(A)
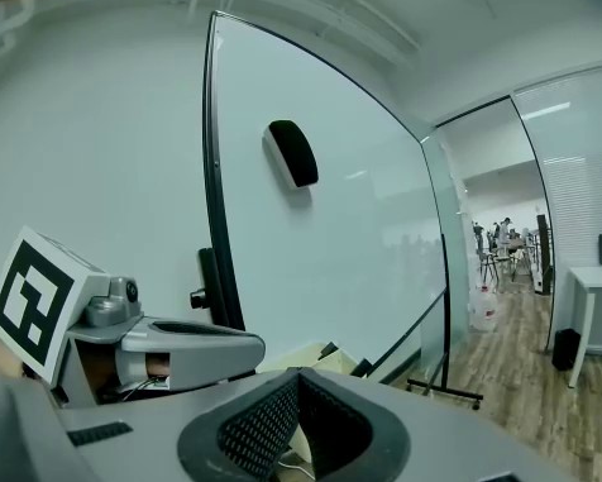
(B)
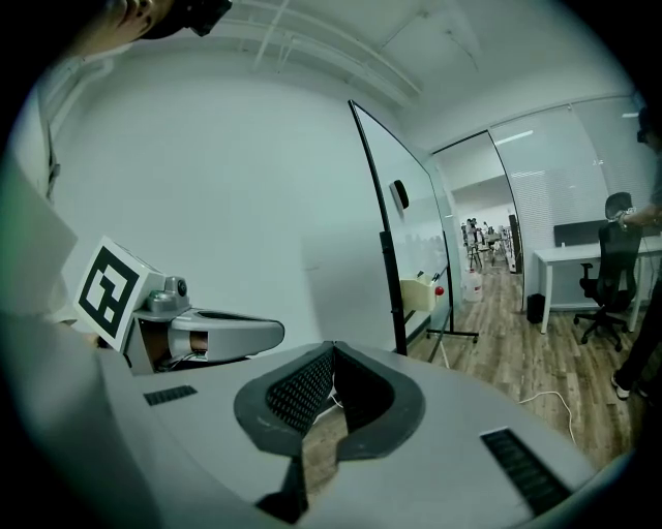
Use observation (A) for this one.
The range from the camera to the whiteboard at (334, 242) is 0.388 m.
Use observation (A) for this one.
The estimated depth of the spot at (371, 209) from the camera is 0.495 m.
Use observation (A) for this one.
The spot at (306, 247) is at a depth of 0.343 m.
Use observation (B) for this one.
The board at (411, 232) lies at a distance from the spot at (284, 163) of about 0.908 m.
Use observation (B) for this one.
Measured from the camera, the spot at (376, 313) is 1.287 m away.
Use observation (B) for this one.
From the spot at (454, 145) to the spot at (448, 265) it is 1.928 m.
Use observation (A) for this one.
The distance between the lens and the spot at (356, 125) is 0.542 m.
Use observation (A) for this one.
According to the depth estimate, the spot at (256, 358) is 0.112 m from the camera.
